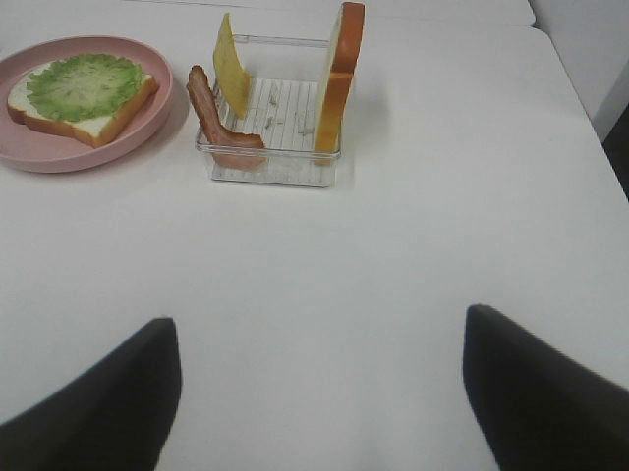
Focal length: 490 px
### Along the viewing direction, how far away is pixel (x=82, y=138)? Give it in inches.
19.3

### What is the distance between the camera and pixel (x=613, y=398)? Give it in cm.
7.7

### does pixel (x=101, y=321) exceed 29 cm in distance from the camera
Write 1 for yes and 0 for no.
1

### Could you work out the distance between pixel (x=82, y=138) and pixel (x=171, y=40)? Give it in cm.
20.6

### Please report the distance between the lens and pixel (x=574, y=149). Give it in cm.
52.1

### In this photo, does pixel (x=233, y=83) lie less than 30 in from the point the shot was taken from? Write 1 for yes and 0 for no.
1

